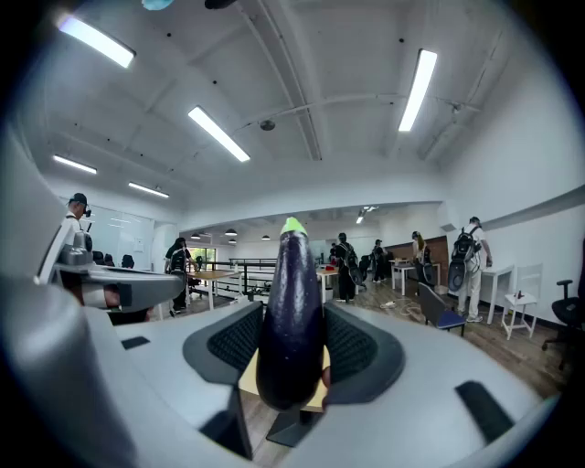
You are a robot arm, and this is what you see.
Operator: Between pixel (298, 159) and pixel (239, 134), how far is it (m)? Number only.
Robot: 1.47
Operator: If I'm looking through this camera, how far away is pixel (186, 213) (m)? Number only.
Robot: 4.28
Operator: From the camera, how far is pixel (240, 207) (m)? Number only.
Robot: 3.45
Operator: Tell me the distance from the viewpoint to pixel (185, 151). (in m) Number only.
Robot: 2.50
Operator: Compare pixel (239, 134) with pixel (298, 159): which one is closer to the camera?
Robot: pixel (239, 134)
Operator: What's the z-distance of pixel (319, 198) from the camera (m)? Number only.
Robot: 2.83
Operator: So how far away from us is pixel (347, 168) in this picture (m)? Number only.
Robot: 2.73
